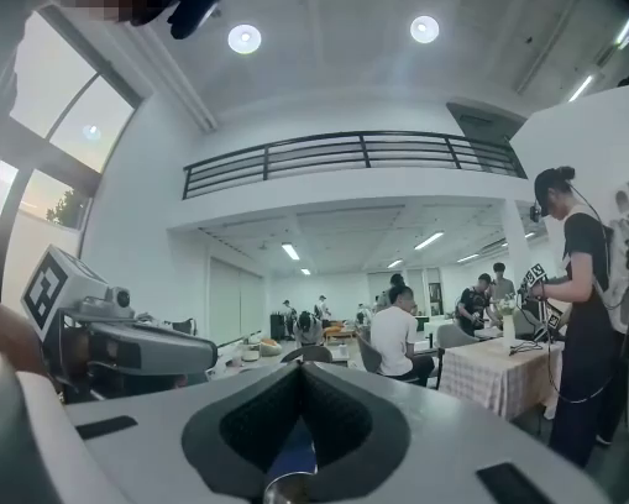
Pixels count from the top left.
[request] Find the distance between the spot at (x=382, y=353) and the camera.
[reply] 151.4 centimeters
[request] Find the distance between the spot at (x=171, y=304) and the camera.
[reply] 264.3 centimeters
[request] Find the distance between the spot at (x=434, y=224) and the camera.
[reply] 400.7 centimeters
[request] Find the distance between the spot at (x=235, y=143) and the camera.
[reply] 341.8 centimeters
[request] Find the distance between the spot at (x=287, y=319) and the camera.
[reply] 643.4 centimeters
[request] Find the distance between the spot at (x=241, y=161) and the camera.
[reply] 309.5 centimeters
